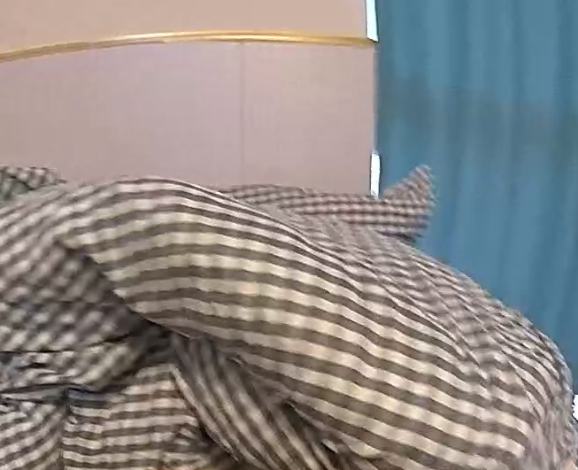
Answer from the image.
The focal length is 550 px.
Which is closer to where the photo was taken from, the spot at pixel x=291, y=328 or the spot at pixel x=57, y=300? Answer in a sentence.
=> When the spot at pixel x=291, y=328 and the spot at pixel x=57, y=300 are compared by distance to the camera, the closer is the spot at pixel x=291, y=328.
Which is closer to where the photo was taken from, the spot at pixel x=52, y=370 or the spot at pixel x=348, y=185? Answer in a sentence.
=> When the spot at pixel x=52, y=370 and the spot at pixel x=348, y=185 are compared by distance to the camera, the closer is the spot at pixel x=52, y=370.
Which is closer to where the photo was taken from, the spot at pixel x=132, y=33 or the spot at pixel x=210, y=362? Answer in a sentence.
=> When the spot at pixel x=132, y=33 and the spot at pixel x=210, y=362 are compared by distance to the camera, the closer is the spot at pixel x=210, y=362.
